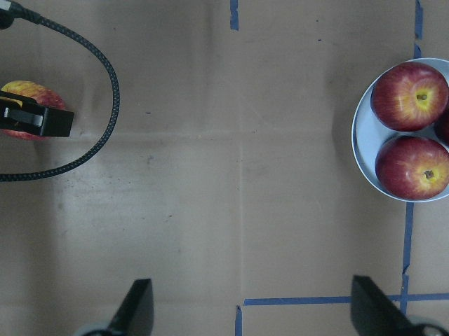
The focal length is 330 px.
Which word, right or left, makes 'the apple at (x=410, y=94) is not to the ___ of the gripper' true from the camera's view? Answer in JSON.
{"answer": "left"}
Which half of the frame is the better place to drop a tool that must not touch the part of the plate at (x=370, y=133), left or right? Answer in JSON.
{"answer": "left"}
